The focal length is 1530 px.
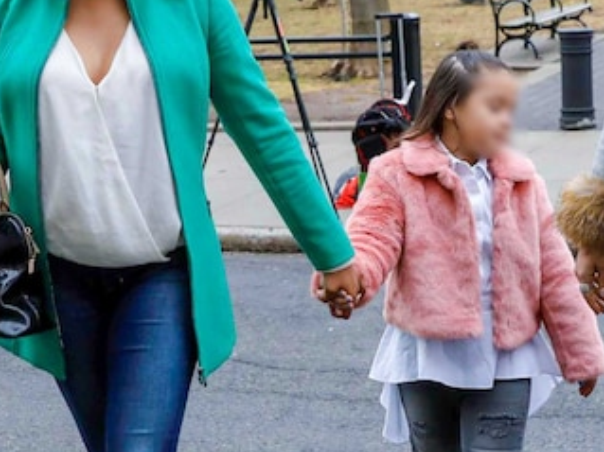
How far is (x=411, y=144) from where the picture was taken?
3.79m

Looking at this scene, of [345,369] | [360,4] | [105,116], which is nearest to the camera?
[105,116]

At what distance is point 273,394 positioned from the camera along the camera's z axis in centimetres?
630

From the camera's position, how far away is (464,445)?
3.72 metres

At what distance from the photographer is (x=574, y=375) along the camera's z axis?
3707mm

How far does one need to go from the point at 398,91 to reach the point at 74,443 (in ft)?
22.1

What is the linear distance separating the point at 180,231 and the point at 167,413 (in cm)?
39

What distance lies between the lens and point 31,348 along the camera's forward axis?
11.3ft

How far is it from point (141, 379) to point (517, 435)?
3.20 ft

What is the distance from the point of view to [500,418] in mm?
3667

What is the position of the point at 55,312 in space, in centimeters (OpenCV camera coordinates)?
(-53, 19, 337)

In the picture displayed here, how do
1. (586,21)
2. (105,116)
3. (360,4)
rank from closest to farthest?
(105,116)
(360,4)
(586,21)

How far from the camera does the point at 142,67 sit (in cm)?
324

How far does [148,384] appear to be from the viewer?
3270 mm

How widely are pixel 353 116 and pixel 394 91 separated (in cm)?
108

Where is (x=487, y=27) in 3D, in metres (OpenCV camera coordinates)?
(2.59, -2.78, 21.27)

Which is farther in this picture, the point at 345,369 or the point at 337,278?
the point at 345,369

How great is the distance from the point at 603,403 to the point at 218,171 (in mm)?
6159

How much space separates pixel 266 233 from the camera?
9.38 m

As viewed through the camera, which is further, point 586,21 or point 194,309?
point 586,21

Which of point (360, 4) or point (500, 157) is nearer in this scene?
point (500, 157)

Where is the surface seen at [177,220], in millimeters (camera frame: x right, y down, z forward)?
(-267, -12, 3312)

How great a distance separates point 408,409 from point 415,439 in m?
0.08
